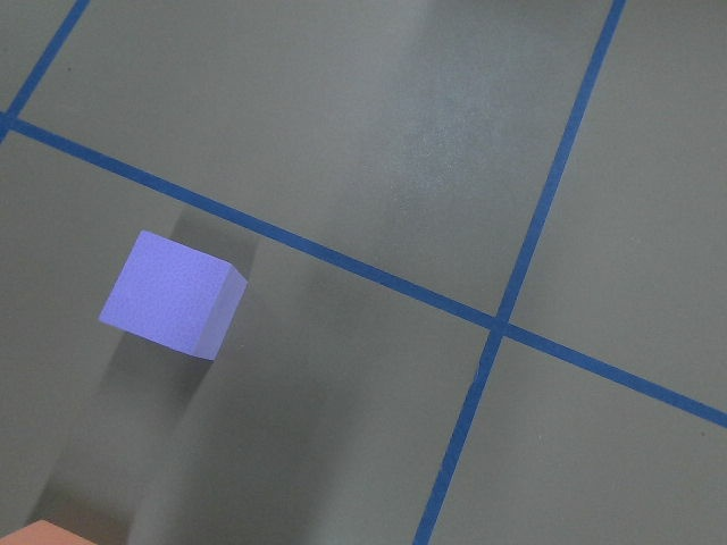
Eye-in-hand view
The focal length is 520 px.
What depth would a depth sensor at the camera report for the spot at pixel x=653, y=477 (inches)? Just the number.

14.6

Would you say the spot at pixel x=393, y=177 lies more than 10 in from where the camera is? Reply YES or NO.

YES

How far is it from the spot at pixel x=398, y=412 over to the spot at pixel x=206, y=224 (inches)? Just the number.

7.7

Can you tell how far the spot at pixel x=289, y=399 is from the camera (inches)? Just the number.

14.5

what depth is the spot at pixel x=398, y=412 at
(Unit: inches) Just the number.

14.6

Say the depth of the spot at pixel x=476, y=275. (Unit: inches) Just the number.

15.5

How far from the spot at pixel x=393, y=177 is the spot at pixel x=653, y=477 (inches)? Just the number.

11.3

